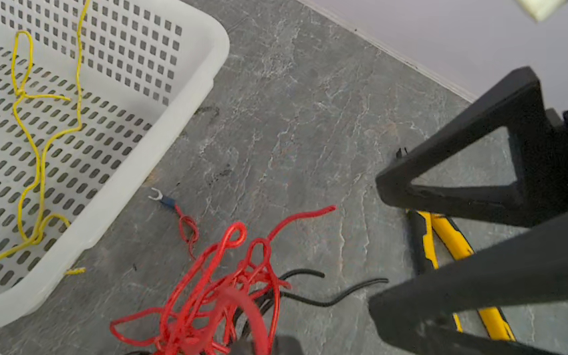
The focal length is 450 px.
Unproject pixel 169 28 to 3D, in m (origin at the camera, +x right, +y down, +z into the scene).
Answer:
(-0.098, -0.119, 0.365)

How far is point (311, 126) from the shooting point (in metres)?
0.458

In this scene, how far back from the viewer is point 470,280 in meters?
0.131

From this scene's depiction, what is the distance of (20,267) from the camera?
31.8 centimetres

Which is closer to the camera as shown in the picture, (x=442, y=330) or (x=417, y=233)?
(x=442, y=330)

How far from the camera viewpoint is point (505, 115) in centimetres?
18.4

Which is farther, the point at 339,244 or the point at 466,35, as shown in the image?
the point at 466,35

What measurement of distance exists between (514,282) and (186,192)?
303 millimetres

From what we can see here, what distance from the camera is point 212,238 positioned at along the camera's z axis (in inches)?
14.71

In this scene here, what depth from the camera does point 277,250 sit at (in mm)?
382

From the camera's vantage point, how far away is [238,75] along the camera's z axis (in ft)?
1.557

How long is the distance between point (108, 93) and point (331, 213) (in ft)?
0.765

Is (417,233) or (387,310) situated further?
(417,233)

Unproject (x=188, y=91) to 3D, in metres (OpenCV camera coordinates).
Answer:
(-0.067, -0.057, 0.306)

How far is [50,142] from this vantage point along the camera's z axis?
0.372 m

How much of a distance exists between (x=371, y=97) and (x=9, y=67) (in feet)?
1.222

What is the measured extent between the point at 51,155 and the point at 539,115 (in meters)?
0.350

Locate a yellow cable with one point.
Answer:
(35, 146)
